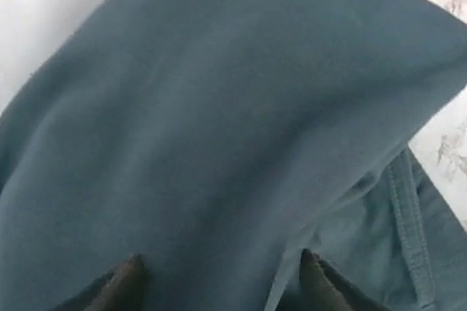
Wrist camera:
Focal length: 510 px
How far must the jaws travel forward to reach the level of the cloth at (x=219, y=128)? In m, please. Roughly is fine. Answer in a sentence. The forward distance from the fingertips along the approach axis to the cloth at (x=219, y=128) is 0.03 m.
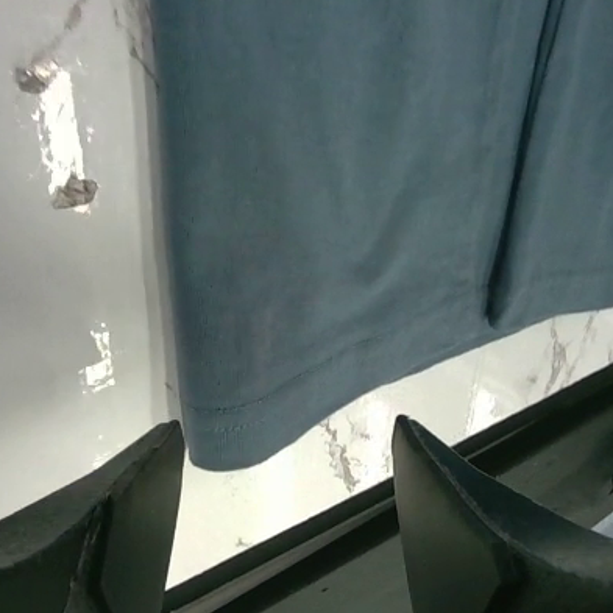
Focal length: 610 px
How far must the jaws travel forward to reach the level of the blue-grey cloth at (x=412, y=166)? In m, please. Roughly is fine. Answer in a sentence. The forward distance from the fingertips along the approach axis to the blue-grey cloth at (x=412, y=166) is 0.09 m.
